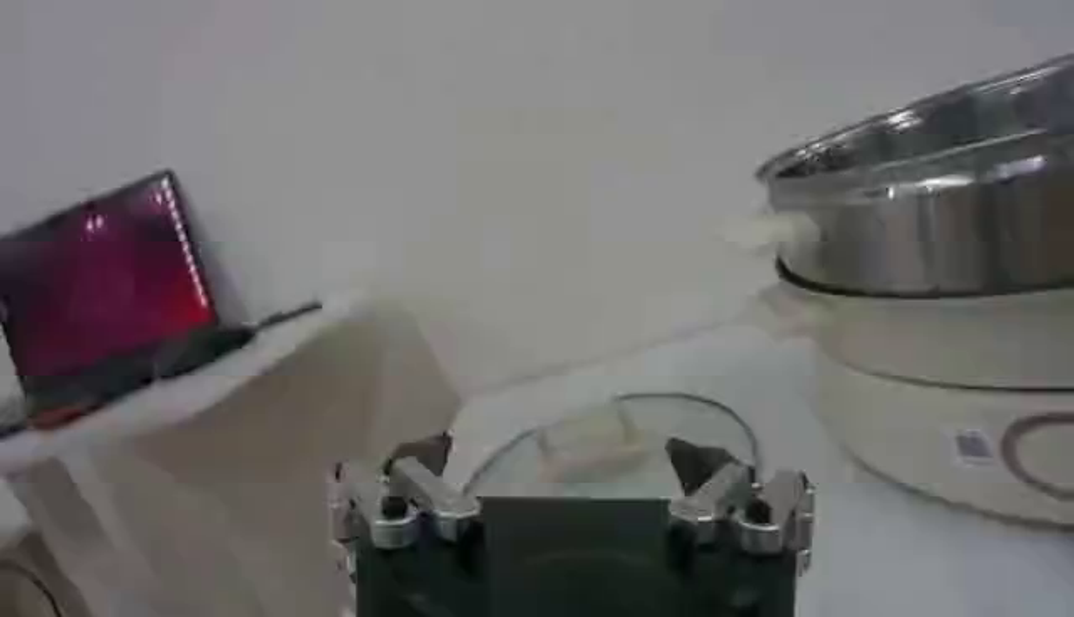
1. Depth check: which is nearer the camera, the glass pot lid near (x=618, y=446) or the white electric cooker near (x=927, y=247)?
white electric cooker
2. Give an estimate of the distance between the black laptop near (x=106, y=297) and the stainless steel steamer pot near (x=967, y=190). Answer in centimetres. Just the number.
106.2
